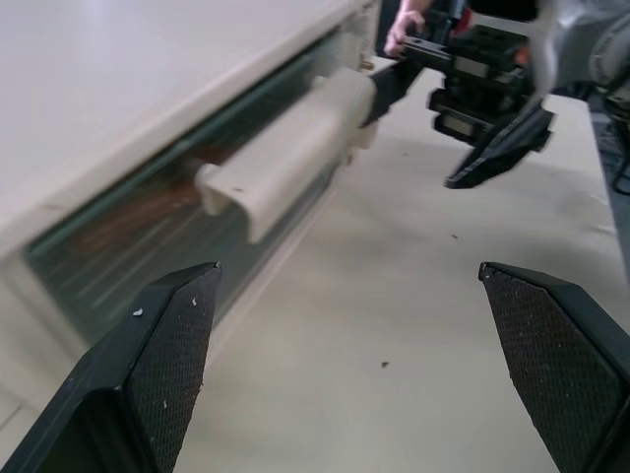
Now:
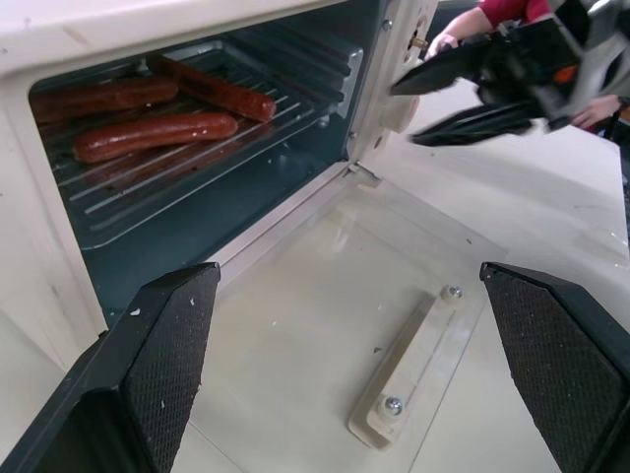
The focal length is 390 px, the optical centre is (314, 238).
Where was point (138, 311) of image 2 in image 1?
on the gripper
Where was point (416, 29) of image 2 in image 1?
[362, 52]
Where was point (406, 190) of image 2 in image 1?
[387, 198]
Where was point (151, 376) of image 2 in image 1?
on the gripper
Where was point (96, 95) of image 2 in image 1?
hidden
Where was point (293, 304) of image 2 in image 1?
[300, 339]
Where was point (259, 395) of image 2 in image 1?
[284, 433]
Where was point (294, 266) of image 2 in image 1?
[295, 301]
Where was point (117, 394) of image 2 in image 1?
on the gripper
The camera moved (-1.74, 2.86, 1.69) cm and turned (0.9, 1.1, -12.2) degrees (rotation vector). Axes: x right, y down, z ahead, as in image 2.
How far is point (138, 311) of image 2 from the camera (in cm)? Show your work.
Same point in image 1: it moves with the camera, so can't triangulate
Estimated depth ≈ 7.1 cm
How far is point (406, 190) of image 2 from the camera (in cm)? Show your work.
Same point in image 1: (387, 198)
Lens distortion: small
Without the rotation = (387, 198) rotated by (-0.9, -1.1, 12.2) degrees = (385, 220)
Parallax in y = 220 − 190 = 30 px
Pixels from centre = 220 − 238 = -18 px
Depth = (focal length × move down − pixels from centre × move ahead) / parallax = (390 × 2.86 − (-18) × 1.69) / 30 = (1115.4 − (-30.42)) / 30 = 1145.82 / 30 = 38.2 cm
